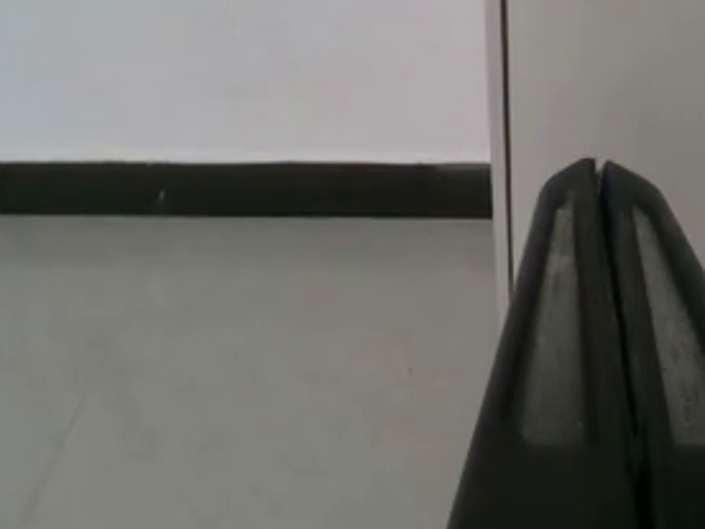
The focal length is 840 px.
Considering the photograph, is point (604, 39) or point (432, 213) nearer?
point (604, 39)

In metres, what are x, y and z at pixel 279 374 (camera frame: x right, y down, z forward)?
(-0.057, 0.092, 0.743)

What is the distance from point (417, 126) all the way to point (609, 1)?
1.280 ft

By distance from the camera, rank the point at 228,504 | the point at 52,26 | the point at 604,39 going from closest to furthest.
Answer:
the point at 604,39
the point at 228,504
the point at 52,26

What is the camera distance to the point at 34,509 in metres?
0.691

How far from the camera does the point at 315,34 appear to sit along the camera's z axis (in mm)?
738

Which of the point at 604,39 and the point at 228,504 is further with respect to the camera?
the point at 228,504

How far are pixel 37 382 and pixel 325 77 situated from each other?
13.90 inches

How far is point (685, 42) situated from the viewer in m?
0.409

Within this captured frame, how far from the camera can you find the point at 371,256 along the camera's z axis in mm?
826

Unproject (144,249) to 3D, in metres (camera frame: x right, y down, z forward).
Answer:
(-0.195, -0.016, 0.880)

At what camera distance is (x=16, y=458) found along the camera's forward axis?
72.8 centimetres

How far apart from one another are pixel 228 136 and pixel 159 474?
313mm

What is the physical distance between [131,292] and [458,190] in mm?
317

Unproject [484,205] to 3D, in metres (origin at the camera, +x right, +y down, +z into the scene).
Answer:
(0.130, -0.058, 0.825)

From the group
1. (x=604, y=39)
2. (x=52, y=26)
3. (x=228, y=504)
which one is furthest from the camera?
(x=52, y=26)

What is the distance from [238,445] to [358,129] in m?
0.300

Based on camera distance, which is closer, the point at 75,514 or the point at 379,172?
the point at 75,514

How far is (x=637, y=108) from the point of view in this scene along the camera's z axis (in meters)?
0.443

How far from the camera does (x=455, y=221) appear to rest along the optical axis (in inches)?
33.15

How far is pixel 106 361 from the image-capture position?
787 mm

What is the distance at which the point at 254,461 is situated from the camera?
68.6 cm

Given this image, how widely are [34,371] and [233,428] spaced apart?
19.3 cm
